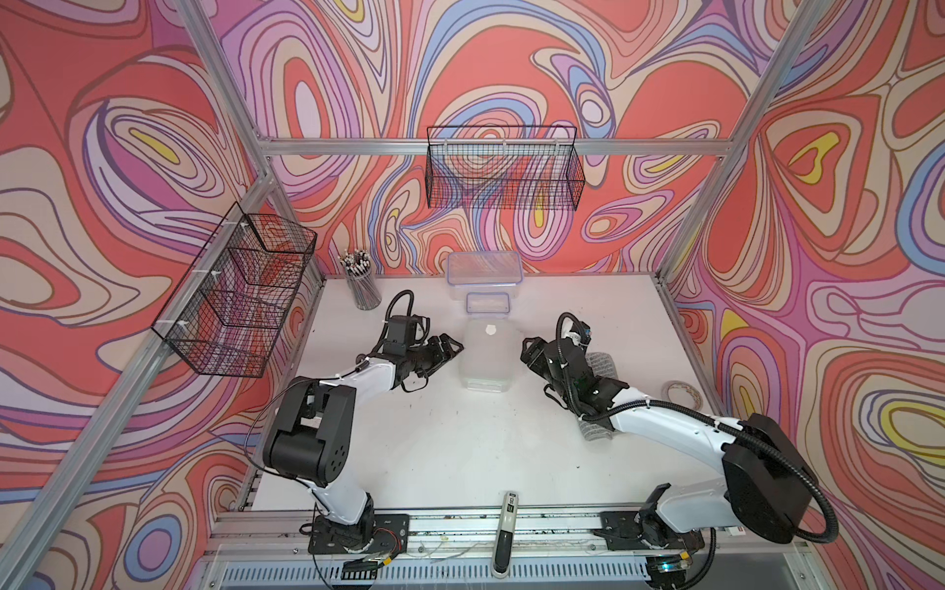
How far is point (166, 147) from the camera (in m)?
0.654
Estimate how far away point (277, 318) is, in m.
0.721
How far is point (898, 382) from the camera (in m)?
0.560
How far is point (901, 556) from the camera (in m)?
0.568
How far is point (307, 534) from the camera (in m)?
0.731
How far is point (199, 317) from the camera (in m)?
0.693
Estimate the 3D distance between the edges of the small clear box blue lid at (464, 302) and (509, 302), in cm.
14.0
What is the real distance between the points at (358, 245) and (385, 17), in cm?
60.9
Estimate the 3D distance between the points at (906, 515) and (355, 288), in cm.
119.9
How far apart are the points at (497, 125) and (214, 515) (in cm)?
109.1
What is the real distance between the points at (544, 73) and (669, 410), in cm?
75.2
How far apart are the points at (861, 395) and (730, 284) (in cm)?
37.9
